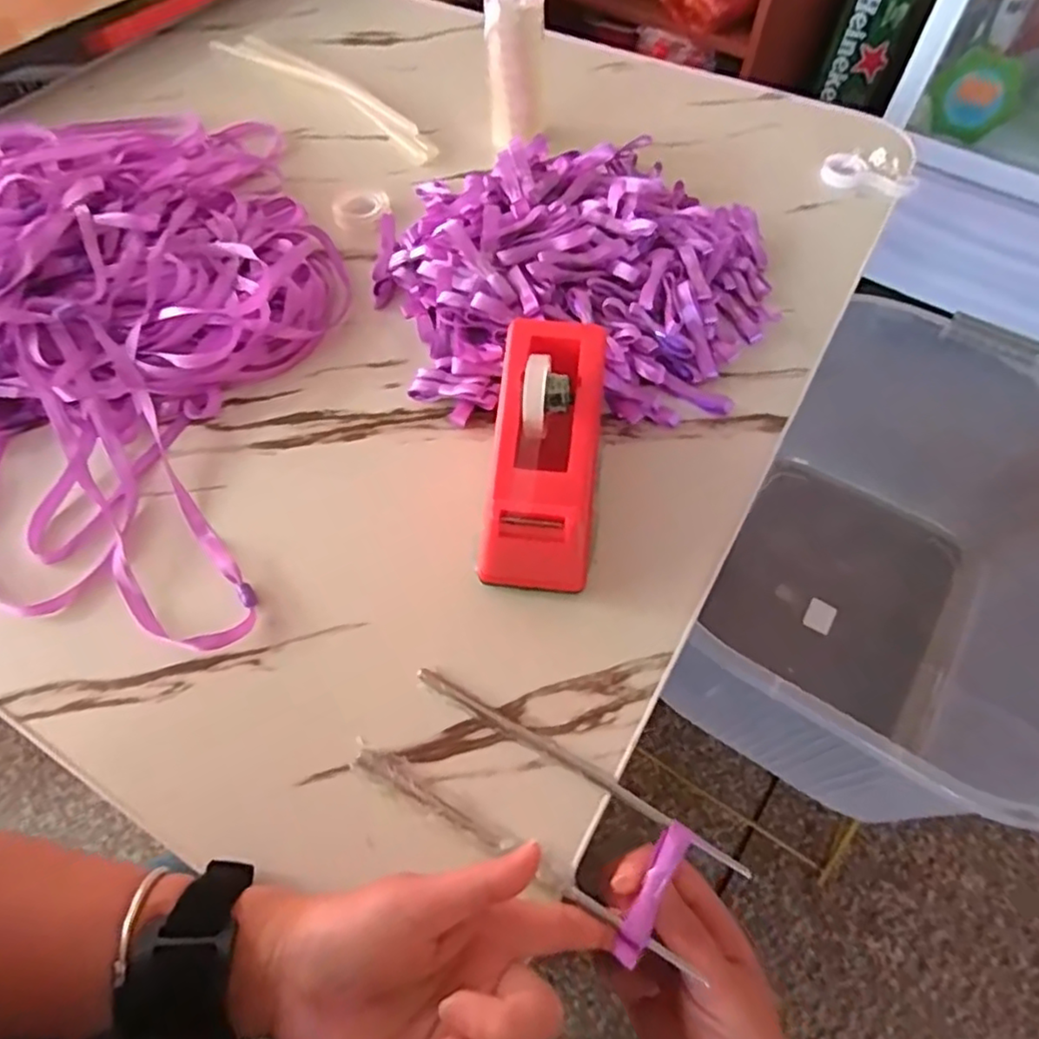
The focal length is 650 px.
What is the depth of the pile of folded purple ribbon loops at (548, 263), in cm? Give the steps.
Endpoints: (373, 281), (769, 284)
Actual span ≈ 29.3 cm
Span in the image = √((769 − 373)² + (284 − 281)²) = 396 px
Depth = focal length × actual span ÷ span in the image = 650 × 29.3 ÷ 396 = 48.1 cm
